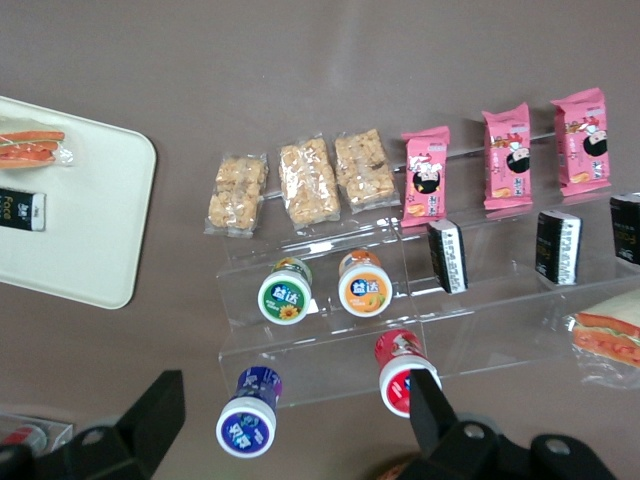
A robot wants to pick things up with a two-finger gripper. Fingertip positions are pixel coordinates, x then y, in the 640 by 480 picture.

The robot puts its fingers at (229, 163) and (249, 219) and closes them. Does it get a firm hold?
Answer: No

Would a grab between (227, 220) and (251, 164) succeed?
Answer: No

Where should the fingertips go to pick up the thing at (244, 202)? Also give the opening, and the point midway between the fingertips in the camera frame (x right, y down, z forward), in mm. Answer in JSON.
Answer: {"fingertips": [[207, 189], [271, 199]], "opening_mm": 88, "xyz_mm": [-116, -62, 524]}

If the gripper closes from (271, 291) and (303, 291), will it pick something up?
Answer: No

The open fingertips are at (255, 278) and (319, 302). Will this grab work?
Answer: Yes

